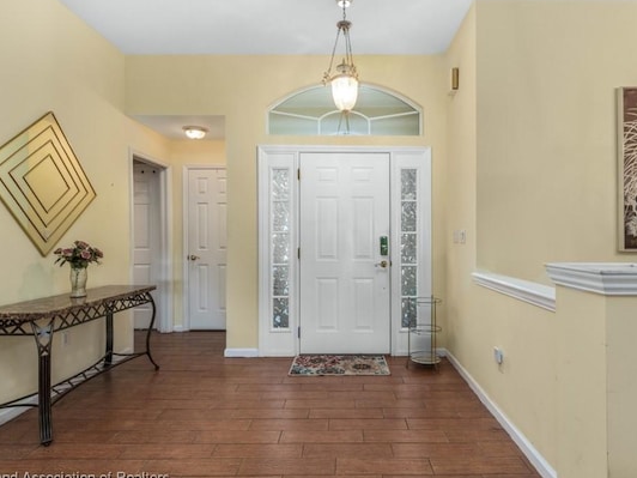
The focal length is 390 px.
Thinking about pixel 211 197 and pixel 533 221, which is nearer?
pixel 533 221

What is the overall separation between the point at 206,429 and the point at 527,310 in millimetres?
2011

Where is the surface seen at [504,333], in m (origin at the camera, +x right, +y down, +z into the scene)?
(1.15, 0.58, 2.37)

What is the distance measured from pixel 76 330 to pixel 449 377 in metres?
3.06

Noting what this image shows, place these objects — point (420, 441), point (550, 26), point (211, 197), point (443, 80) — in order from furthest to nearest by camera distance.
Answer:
point (211, 197)
point (443, 80)
point (550, 26)
point (420, 441)

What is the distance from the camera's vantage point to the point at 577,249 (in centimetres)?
288

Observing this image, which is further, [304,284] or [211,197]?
[211,197]

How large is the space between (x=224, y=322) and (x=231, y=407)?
2282mm

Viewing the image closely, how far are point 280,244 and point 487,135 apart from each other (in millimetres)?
2085

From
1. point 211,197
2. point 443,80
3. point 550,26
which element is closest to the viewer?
point 550,26

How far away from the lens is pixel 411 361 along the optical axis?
3526 millimetres

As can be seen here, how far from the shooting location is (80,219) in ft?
10.7

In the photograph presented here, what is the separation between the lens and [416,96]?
3.73 metres

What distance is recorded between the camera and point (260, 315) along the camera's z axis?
3832mm

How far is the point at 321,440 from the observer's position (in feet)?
7.48

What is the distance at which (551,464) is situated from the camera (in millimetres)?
1817

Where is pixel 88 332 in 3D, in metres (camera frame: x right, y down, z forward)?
(-1.94, 0.79, 3.40)

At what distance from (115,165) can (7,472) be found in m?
2.51

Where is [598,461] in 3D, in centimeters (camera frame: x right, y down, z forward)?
(98, 78, 133)

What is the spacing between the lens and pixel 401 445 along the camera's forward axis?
2.21 m

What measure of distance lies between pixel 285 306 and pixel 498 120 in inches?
97.8

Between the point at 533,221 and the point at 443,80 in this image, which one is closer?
the point at 533,221

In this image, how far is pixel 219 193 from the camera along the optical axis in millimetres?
4891
